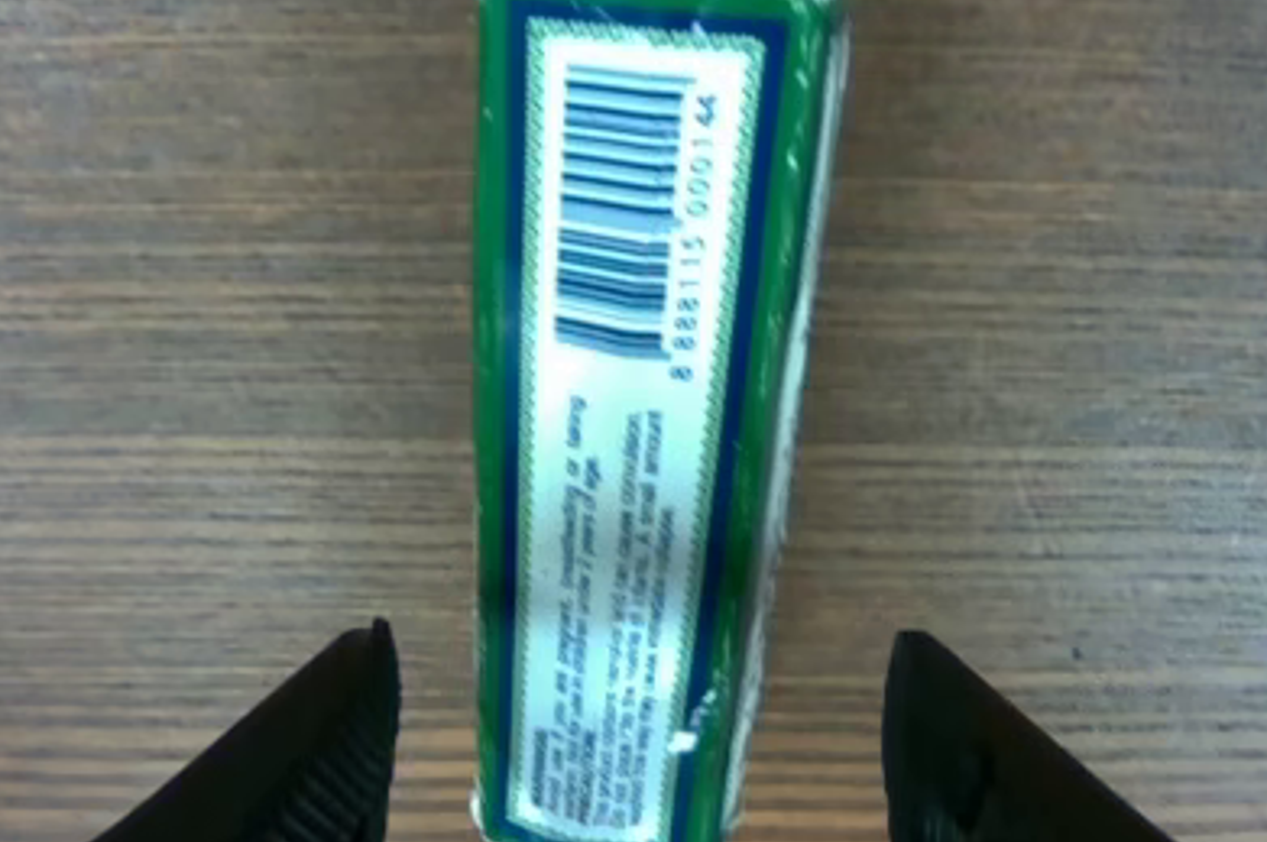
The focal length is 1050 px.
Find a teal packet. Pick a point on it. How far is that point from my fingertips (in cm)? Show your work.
Where the fingertips would meet: pixel (635, 681), depth ≈ 9.5 cm
Teal packet: pixel (659, 17), depth ≈ 7.7 cm
Forward = object depth - fingertip depth = 7.7 - 9.5 = -1.8 cm
Right of the fingertips ≈ 0.2 cm
Down from the fingertips ≈ -5.5 cm
Distance = √(forward² + right² + down²) = √((-1.8)² + 0.2² + (-5.5)²) = 5.8 cm
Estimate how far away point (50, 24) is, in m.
0.110
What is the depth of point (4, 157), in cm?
11.6
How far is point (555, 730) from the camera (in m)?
0.105
